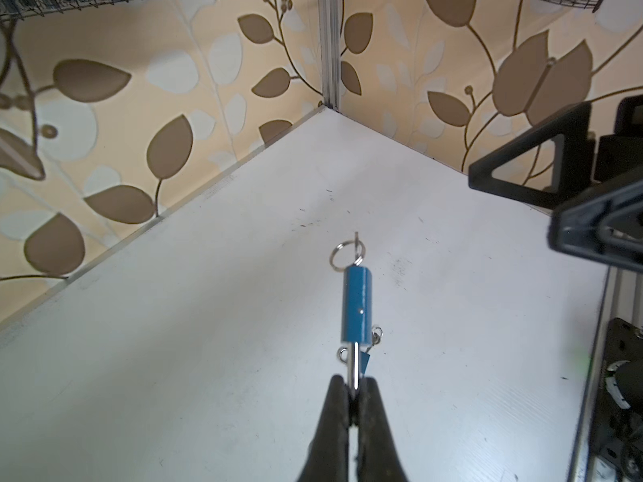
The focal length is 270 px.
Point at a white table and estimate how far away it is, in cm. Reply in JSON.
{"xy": [179, 376], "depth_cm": 36.1}
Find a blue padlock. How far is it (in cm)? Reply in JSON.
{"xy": [355, 308], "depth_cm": 9.4}
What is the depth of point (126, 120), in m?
0.421
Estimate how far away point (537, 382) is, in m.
0.371
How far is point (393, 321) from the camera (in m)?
0.411
